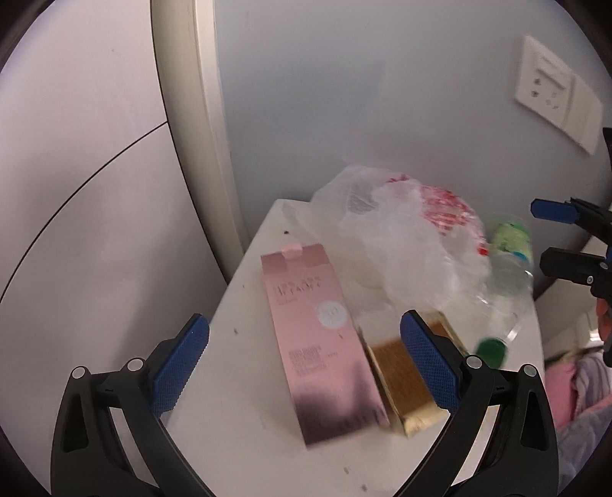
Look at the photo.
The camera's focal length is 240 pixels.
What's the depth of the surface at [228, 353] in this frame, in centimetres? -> 18.5 centimetres
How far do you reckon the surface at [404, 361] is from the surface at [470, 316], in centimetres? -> 11.7 centimetres
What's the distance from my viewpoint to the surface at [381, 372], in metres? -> 0.144 metres
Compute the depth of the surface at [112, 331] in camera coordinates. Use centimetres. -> 17.8 centimetres
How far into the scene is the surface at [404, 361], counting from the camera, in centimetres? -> 14.9 centimetres
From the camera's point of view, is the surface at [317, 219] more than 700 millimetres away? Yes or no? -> no
